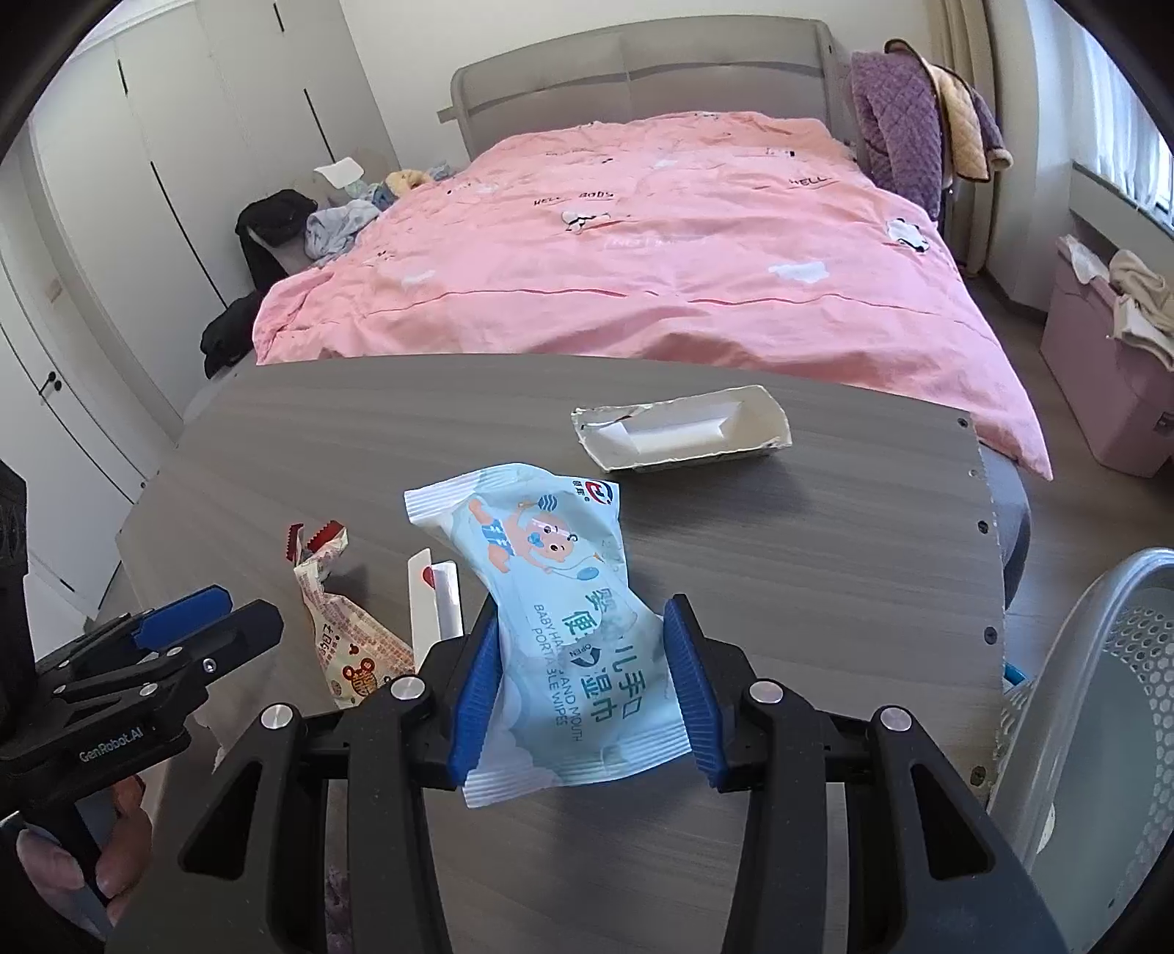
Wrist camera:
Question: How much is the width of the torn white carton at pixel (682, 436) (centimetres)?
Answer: About 2.6 centimetres.

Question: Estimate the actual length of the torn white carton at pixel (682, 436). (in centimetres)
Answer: About 8.4 centimetres.

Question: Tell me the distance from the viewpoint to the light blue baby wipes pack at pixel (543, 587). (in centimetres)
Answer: About 11.5 centimetres.

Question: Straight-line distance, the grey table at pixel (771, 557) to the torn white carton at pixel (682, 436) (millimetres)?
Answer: About 62 millimetres.

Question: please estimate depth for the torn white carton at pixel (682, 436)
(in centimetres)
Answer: About 18.0 centimetres.

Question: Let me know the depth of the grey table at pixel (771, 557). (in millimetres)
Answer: About 170 millimetres.

